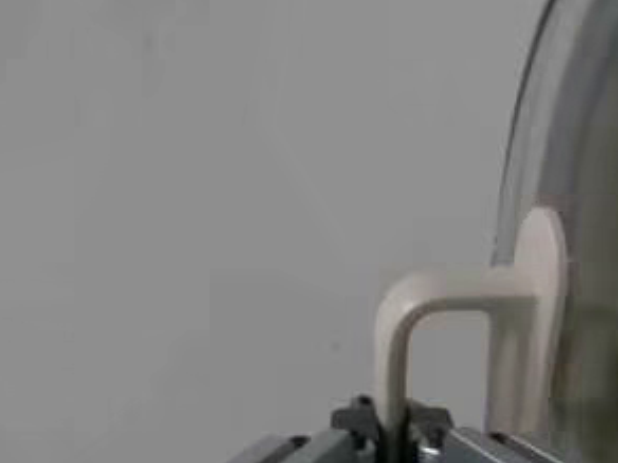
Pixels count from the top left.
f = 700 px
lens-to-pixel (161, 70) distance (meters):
0.522
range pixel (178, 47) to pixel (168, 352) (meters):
0.231
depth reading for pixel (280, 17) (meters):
0.509
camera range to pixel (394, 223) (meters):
0.523
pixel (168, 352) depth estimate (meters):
0.548
